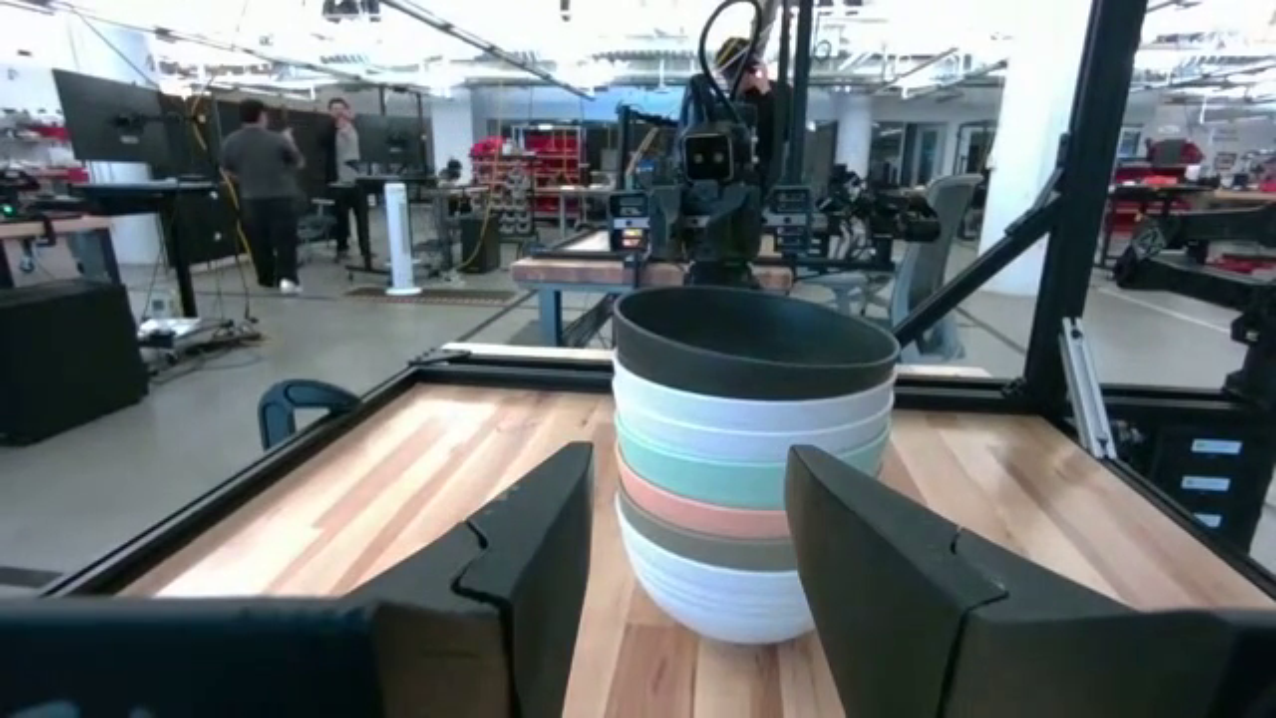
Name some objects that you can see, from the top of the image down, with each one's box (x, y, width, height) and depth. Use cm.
white cylindrical post: [979, 0, 114, 295], 421.1 cm
black monitor: [54, 70, 123, 94], 330.6 cm
black monitor: [355, 116, 68, 52], 511.4 cm
red storage rack: [514, 124, 74, 95], 521.6 cm
gray office chair: [889, 174, 94, 189], 198.5 cm
black standing desk: [329, 176, 108, 101], 515.3 cm
black standing desk: [70, 180, 147, 139], 348.0 cm
white cylindrical post: [385, 181, 36, 114], 499.3 cm
black box: [457, 211, 43, 62], 544.1 cm
black box: [0, 279, 148, 166], 274.9 cm
white bowl: [612, 359, 281, 74], 29.1 cm
white bowl: [614, 393, 279, 70], 30.6 cm
mint green bowl: [614, 413, 275, 98], 30.2 cm
pink bowl: [616, 451, 174, 87], 31.4 cm
white bowl: [618, 513, 195, 131], 32.4 cm

